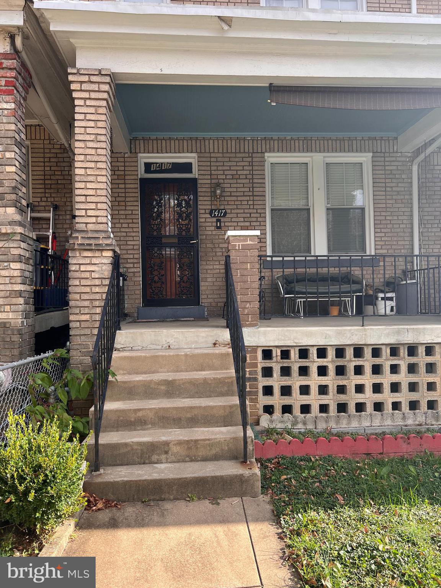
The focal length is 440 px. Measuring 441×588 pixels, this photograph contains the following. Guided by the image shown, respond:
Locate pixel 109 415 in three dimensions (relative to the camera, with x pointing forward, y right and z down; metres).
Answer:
(3.88, -0.98, 1.07)

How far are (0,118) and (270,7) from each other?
11.4 ft

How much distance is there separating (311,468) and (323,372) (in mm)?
1366

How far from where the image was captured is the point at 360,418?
4.83 meters

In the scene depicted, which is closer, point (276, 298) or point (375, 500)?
point (375, 500)

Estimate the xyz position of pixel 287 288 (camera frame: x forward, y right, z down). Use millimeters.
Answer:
(6840, 1043, -92)

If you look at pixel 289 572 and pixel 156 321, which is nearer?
pixel 289 572

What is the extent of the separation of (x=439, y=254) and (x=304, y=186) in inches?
114

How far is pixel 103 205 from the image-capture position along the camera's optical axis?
4.74 meters

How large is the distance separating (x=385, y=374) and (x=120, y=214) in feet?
15.8

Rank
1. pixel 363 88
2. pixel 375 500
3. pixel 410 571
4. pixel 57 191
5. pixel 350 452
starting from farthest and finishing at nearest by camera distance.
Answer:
1. pixel 57 191
2. pixel 363 88
3. pixel 350 452
4. pixel 375 500
5. pixel 410 571

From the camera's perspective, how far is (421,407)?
492cm

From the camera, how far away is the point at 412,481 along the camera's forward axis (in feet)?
11.8

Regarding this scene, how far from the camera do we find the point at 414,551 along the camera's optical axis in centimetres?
257

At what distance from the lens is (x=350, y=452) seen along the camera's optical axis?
420cm

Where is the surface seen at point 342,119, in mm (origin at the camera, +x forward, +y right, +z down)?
(6934, 1912, -2749)

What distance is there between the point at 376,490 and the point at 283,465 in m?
0.83

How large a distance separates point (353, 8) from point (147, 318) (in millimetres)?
5178

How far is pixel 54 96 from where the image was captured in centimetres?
608

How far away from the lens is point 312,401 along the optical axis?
4.82 metres

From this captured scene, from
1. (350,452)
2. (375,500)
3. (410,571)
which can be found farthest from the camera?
(350,452)

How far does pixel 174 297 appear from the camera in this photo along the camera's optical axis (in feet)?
24.7

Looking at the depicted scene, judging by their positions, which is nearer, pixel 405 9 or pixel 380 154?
pixel 405 9
